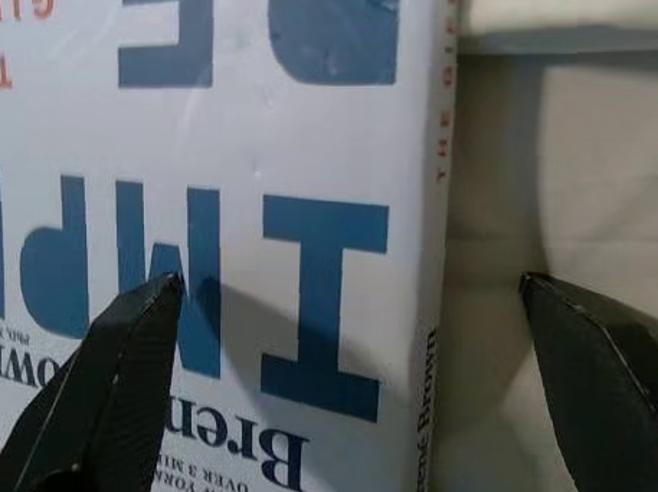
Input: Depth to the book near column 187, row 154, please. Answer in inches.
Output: 4.3
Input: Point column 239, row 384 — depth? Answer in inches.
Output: 4.4
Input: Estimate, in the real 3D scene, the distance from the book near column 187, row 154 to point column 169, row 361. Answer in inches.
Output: 1.5
